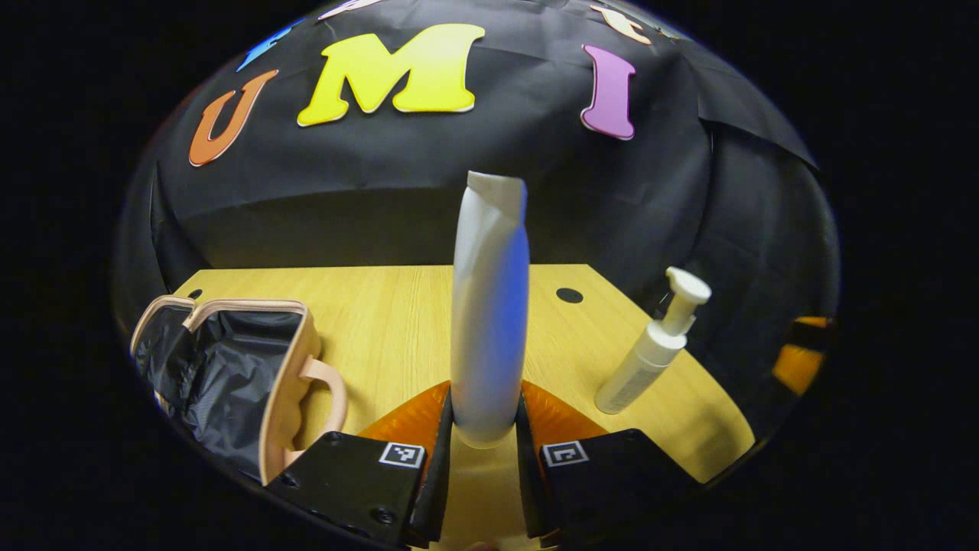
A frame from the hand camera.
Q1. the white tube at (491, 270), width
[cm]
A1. Approximately 2.8cm

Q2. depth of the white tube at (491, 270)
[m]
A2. Approximately 0.081m

